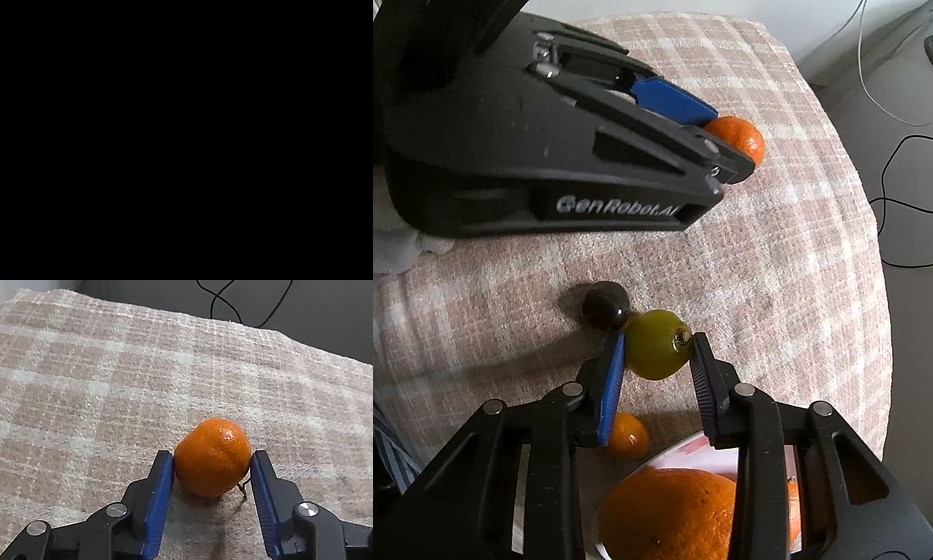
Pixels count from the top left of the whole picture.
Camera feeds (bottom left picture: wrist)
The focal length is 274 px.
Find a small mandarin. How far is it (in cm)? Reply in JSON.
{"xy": [212, 458], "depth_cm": 11.0}
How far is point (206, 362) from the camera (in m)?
0.192
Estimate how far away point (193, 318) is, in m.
0.220
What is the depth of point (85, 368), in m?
0.156
